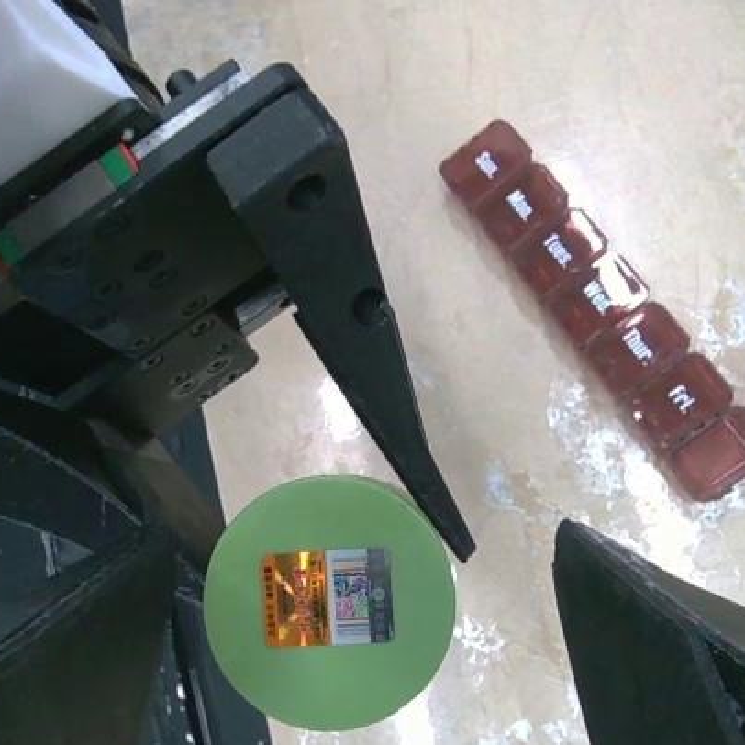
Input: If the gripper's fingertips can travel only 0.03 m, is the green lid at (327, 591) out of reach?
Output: No
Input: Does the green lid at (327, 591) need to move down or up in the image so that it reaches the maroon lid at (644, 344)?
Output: Up
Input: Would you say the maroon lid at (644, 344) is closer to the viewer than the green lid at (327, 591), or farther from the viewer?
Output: Farther
